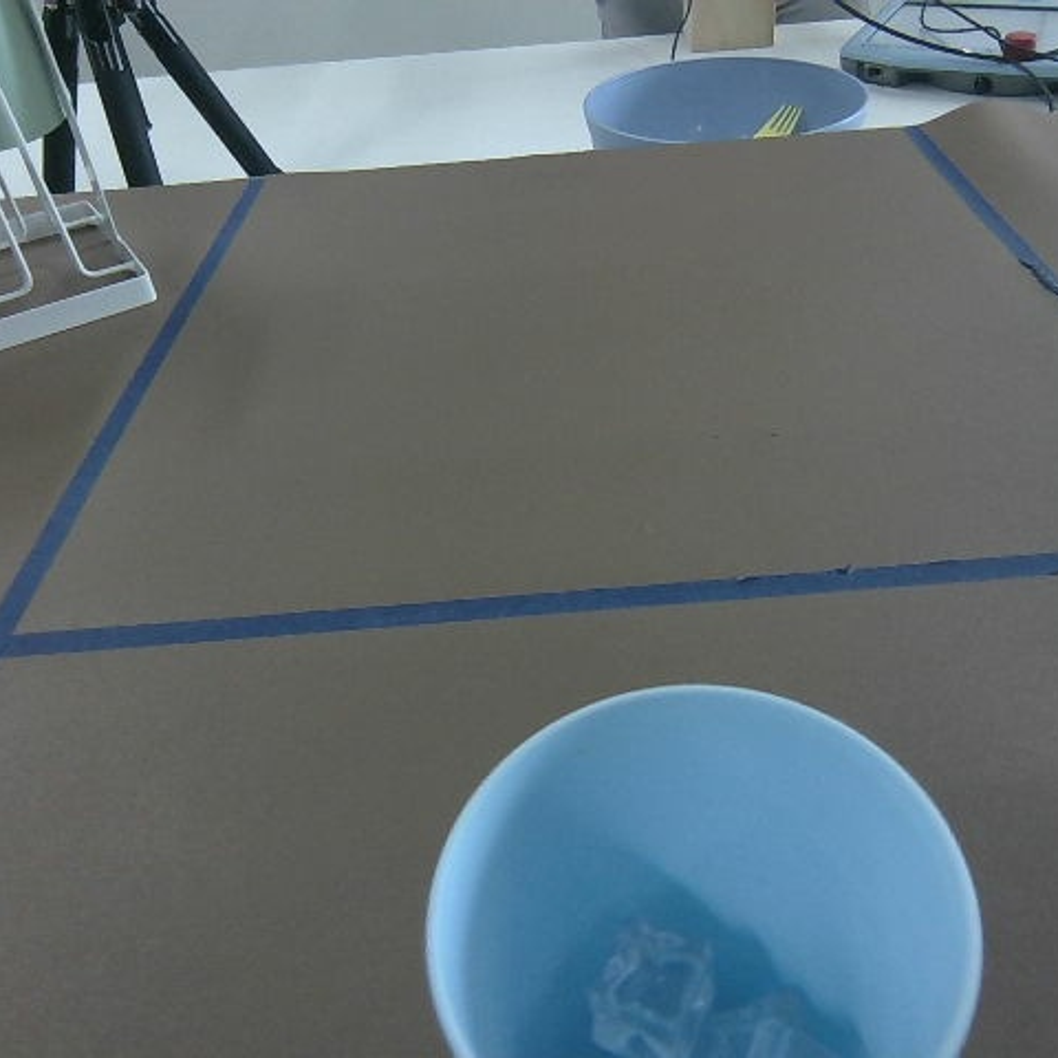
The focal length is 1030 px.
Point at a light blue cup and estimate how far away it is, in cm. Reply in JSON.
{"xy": [730, 816], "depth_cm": 18.3}
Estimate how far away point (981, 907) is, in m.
0.23
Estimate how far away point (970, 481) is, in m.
0.35
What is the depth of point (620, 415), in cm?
39.8
